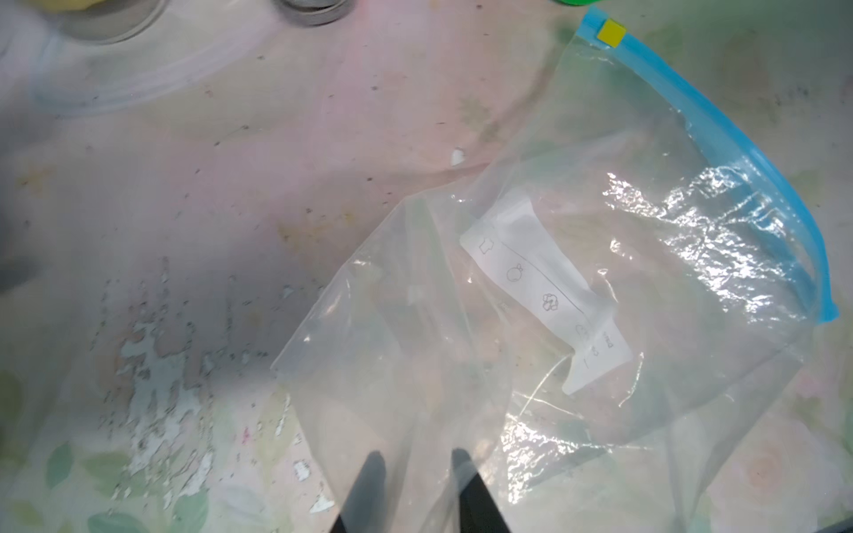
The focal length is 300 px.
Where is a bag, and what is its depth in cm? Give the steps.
Pixel: (573, 313)
Opposite edges: (410, 196), (712, 476)
Apparent size = √((712 − 410)² + (476 − 196)²) = 412 px
True size ≈ 25.5 cm
Distance from the camera = focal length × true size / apparent size = 300 × 25.5 / 412 = 18.6 cm
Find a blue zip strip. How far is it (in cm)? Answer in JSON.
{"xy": [632, 52], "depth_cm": 18.7}
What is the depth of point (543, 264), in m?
0.19
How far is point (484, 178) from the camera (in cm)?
20.3
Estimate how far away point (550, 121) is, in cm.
20.6
